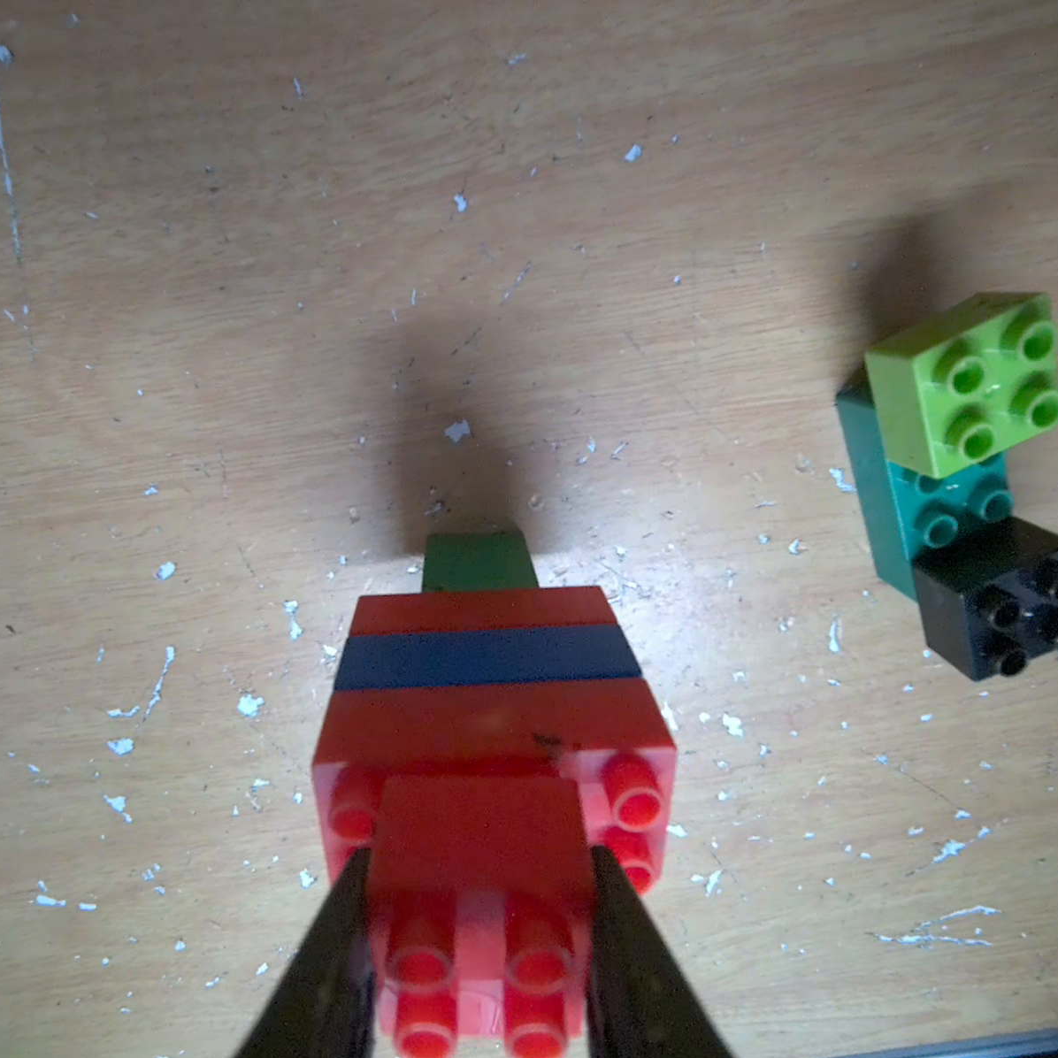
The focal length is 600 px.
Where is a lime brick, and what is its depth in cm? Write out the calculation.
Position in the image: (964, 385)
Edges: (940, 315), (1000, 452)
Apparent size = √((1000 - 940)² + (452 - 315)²) = 150 px
Physical size ≈ 3.5 cm
Distance = focal length × physical size / apparent size = 600 × 3.5 / 150 = 14.0 cm
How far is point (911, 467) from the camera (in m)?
0.159
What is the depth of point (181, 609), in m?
0.197
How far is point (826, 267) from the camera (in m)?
0.167
